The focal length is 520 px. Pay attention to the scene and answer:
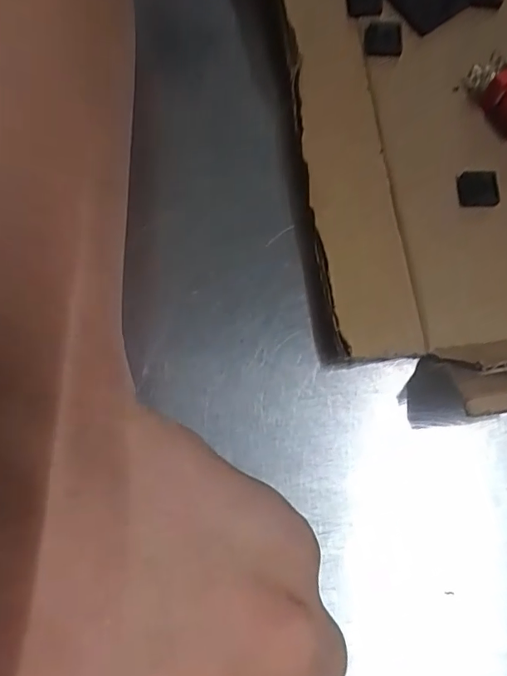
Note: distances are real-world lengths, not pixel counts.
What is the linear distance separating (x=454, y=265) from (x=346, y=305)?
0.381 feet

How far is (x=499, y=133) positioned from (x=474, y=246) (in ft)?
0.163

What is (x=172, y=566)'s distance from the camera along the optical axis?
9.7 centimetres

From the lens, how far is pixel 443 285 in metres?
0.199

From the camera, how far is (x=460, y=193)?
0.675 feet

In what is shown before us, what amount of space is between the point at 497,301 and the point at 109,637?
174mm

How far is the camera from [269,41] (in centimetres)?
24.4

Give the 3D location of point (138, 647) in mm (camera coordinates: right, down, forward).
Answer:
(-20, 53, 88)

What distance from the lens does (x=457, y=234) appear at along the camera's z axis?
0.204m

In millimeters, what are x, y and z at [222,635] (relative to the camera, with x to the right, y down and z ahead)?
(-6, 54, 93)

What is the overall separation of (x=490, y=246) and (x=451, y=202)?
0.023 m

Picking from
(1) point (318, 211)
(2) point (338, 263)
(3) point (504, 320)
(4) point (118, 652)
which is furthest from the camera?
(2) point (338, 263)

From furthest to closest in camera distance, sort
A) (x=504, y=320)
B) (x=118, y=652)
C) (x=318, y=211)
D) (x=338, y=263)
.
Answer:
(x=338, y=263)
(x=318, y=211)
(x=504, y=320)
(x=118, y=652)

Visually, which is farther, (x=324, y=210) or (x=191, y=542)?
(x=324, y=210)

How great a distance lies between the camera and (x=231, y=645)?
93 millimetres

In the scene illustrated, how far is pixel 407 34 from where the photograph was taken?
0.221 m

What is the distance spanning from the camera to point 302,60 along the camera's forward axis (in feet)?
0.696

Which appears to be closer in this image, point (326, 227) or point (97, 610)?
point (97, 610)

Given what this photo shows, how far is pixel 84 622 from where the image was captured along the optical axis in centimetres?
8.7

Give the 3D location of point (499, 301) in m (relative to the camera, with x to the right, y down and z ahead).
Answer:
(0.092, -0.014, 0.199)

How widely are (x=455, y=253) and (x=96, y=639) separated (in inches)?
6.96

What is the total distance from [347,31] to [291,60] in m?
0.036
